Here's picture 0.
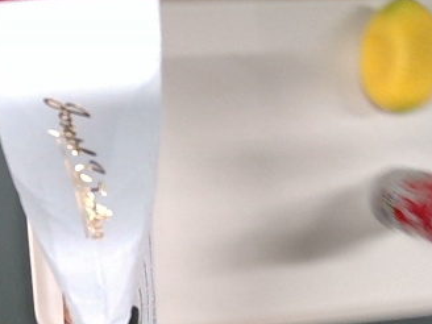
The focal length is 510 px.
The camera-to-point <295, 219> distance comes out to 43 cm.
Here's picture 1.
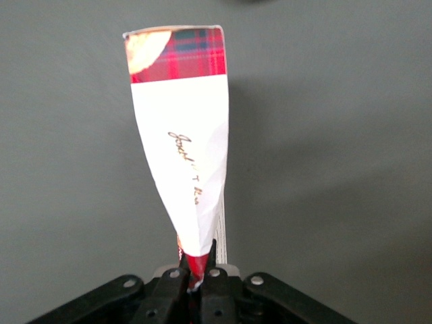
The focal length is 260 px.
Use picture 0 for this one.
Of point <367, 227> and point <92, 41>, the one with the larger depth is point <367, 227>.
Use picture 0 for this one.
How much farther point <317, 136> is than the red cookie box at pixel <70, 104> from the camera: 32 cm.
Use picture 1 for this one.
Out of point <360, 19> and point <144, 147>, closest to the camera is point <144, 147>.
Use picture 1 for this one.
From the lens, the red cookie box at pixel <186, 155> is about 10 cm away.
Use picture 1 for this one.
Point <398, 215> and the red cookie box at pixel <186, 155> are 27 cm apart.
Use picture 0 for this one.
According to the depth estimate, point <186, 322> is 41 cm from the camera.
